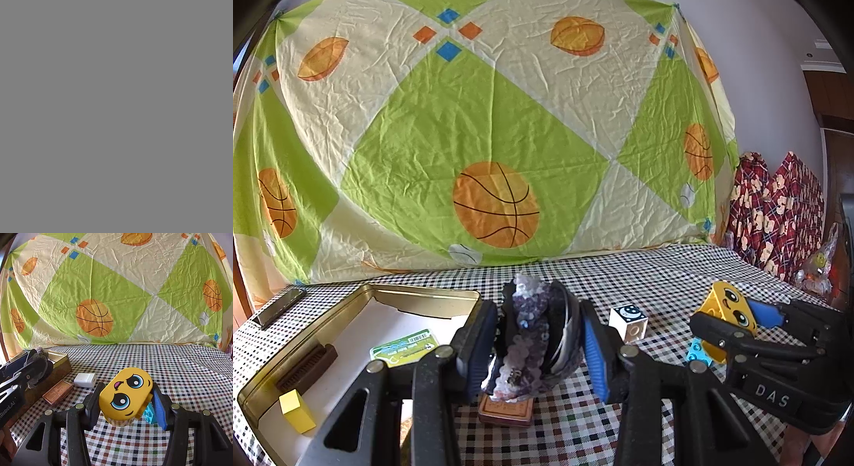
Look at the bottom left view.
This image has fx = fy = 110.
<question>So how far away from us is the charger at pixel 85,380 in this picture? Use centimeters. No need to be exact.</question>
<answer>24 cm</answer>
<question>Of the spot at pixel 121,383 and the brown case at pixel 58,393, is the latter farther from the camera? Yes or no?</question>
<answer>yes</answer>
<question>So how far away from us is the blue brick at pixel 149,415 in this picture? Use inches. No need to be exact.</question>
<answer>5 in</answer>
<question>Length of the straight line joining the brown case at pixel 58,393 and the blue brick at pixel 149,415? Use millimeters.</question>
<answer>188 mm</answer>
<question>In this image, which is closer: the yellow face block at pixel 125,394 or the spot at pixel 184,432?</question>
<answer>the spot at pixel 184,432</answer>
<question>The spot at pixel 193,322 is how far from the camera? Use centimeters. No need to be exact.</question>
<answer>38 cm</answer>
